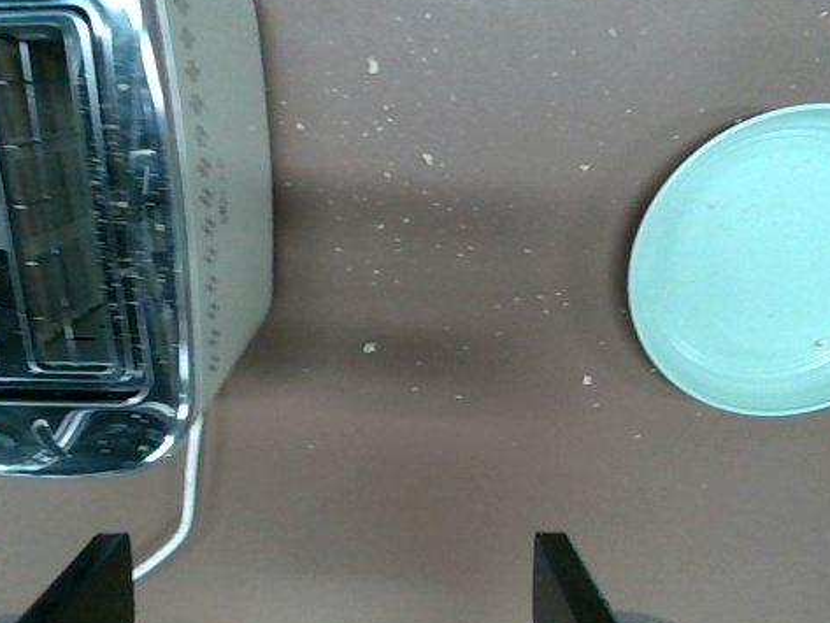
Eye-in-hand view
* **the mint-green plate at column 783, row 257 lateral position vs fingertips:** 268 millimeters to the right
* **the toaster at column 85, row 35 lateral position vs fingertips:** 95 millimeters to the left
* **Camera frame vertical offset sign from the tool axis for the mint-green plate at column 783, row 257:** up
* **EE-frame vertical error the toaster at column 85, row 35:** 146 millimeters up
